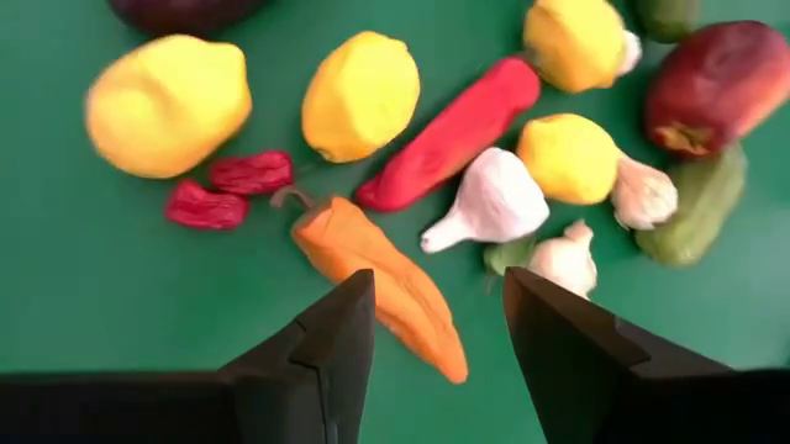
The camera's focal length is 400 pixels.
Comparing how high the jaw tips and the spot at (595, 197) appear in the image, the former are lower.
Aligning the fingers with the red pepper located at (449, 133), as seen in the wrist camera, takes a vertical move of 23 millimeters up.
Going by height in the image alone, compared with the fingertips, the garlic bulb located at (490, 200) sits higher.
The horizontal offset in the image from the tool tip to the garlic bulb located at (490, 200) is 45 millimeters right.
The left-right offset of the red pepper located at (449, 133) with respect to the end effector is 21 millimeters right.
